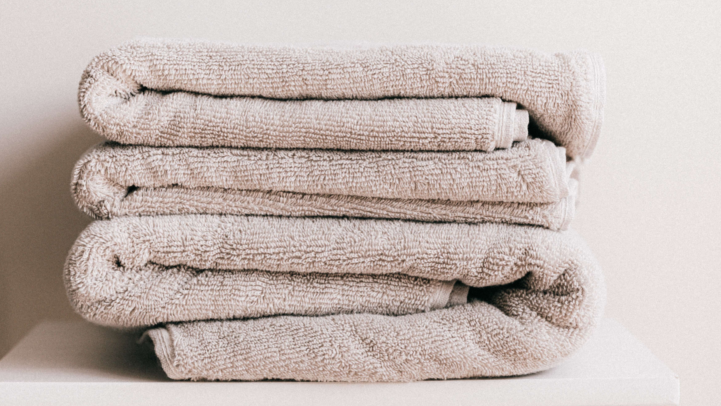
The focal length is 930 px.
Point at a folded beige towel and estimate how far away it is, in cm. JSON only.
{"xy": [336, 294], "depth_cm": 54.2}
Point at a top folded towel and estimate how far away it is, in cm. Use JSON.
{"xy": [341, 97], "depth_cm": 54.7}
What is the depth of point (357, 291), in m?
0.54
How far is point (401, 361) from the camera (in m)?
0.52
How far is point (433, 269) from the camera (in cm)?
53.2
